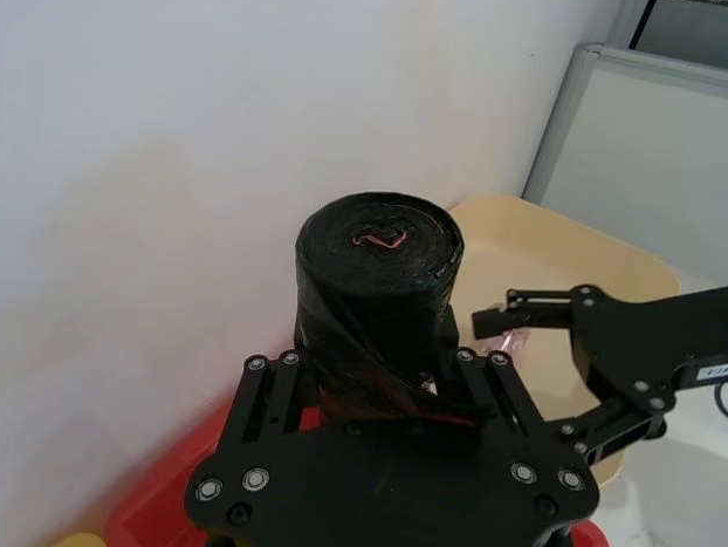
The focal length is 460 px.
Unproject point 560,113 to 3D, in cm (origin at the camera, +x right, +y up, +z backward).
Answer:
(35.6, 29.1, -83.5)

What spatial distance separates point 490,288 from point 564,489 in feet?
1.662

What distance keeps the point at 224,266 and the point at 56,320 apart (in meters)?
0.094

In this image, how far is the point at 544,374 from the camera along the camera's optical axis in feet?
1.593

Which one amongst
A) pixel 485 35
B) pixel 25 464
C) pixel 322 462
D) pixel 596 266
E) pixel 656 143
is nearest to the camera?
pixel 322 462

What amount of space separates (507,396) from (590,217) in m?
0.864

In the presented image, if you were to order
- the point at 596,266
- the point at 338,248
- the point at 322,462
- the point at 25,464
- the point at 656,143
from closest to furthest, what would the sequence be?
1. the point at 322,462
2. the point at 338,248
3. the point at 25,464
4. the point at 596,266
5. the point at 656,143

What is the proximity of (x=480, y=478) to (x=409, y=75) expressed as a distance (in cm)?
33.1

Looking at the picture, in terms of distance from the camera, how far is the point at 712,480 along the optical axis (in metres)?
0.401

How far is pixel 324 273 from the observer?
132mm

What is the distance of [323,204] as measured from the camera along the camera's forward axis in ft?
1.098

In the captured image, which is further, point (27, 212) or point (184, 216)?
point (184, 216)

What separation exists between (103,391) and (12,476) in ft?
0.161

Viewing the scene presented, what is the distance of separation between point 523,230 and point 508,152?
144 millimetres

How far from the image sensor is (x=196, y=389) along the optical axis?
0.294 metres

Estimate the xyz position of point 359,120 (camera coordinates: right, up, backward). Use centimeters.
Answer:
(-0.3, 10.9, -33.0)

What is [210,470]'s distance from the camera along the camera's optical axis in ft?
0.354

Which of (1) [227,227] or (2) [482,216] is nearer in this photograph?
(1) [227,227]

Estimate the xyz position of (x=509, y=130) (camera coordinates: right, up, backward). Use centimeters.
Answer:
(20.9, 20.5, -66.0)

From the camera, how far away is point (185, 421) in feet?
0.972

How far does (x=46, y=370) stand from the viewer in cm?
19.9

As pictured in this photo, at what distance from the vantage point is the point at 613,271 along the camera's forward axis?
575 millimetres

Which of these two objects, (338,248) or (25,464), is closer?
(338,248)
